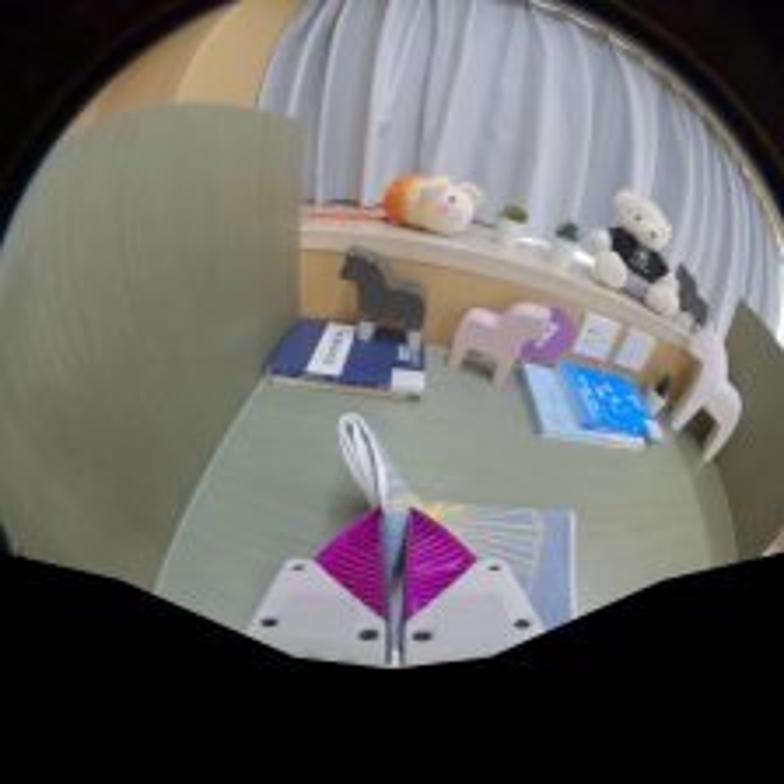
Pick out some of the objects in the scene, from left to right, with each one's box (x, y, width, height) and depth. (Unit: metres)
dark blue book: [270, 318, 157, 81], 0.469 m
white card: [304, 322, 53, 56], 0.464 m
dark gray horse figurine: [340, 245, 87, 105], 0.445 m
orange and white plush toy: [382, 175, 101, 59], 0.443 m
pink horse figurine: [448, 304, 102, 81], 0.460 m
small potted plant: [497, 203, 31, 45], 0.506 m
purple round sign: [522, 308, 52, 56], 0.496 m
light blue book: [522, 364, 122, 84], 0.444 m
small potted plant: [550, 220, 31, 50], 0.464 m
dark blue book: [556, 360, 98, 78], 0.470 m

